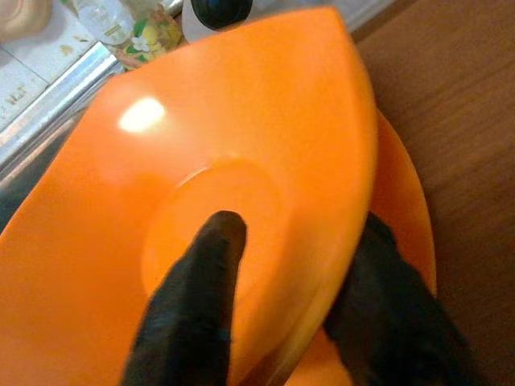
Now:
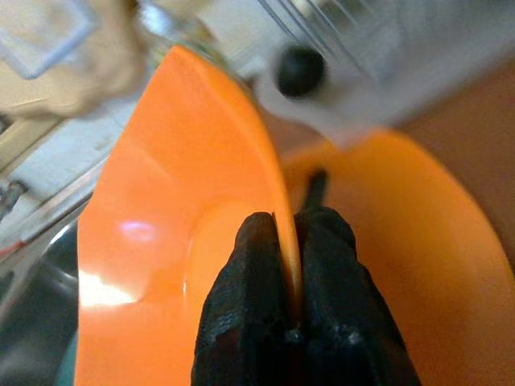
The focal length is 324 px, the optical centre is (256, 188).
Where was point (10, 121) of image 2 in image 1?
out of view
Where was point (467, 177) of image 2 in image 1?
[392, 104]
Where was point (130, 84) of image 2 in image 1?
[32, 17]
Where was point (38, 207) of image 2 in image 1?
out of view
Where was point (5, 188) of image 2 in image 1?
out of view
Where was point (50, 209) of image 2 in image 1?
out of view
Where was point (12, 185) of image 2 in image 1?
out of view
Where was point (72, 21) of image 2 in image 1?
out of view
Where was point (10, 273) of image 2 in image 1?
out of view
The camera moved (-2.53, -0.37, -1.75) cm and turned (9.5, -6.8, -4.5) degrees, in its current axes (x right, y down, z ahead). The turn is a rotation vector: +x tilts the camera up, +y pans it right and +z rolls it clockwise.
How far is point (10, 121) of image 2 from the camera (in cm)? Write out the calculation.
Same point in image 1: out of view, so can't triangulate
Estimated depth ~ 57.8 cm
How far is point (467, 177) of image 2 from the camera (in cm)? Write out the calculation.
Same point in image 1: (392, 104)
Lens distortion: small
With the camera's turn undone = (392, 104) rotated by (-9.5, 6.8, 4.5) degrees = (440, 169)
Parallax in x = 440 - 467 = -27 px
Pixels from centre = 440 - 256 = 184 px
Depth = (focal length * move right - pixels from centre * move ahead) / parallax = (324 * (-2.53) - 184 * (-1.75)) / (-27) = (-819.72 - (-322)) / (-27) = -497.72 / (-27) = 18.4 cm
